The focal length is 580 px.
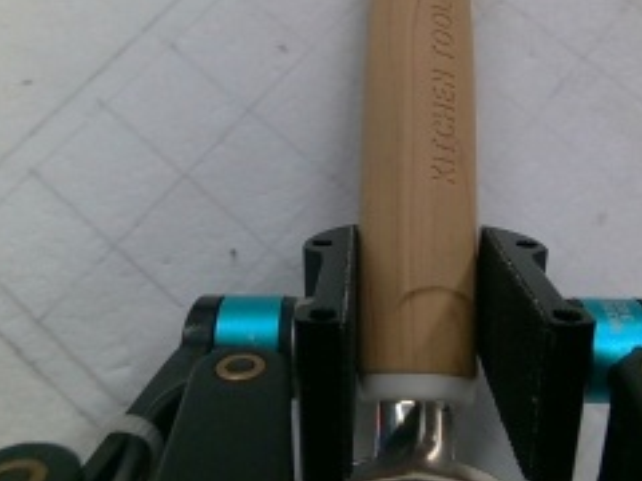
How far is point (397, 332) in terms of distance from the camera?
8.5 cm

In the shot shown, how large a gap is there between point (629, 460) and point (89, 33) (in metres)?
0.130

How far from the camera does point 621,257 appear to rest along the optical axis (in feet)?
0.377

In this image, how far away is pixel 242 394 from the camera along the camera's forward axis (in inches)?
2.50

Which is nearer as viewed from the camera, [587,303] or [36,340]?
[587,303]

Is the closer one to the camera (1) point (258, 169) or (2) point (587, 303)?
(2) point (587, 303)

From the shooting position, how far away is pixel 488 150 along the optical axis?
0.122 meters

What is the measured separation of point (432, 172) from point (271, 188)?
0.041m

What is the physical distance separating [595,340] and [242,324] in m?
0.045

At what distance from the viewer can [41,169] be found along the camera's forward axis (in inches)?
4.82

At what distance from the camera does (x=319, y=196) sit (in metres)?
0.120

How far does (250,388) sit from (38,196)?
79 mm

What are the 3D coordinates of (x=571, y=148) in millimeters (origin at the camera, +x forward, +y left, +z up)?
(122, -54, 20)

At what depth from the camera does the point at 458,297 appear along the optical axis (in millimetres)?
87

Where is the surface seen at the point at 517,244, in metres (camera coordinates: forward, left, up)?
(0.088, -0.031, -0.001)

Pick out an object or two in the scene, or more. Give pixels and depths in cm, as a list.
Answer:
- strainer (413, 196): 8.9 cm

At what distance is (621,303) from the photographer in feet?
0.241
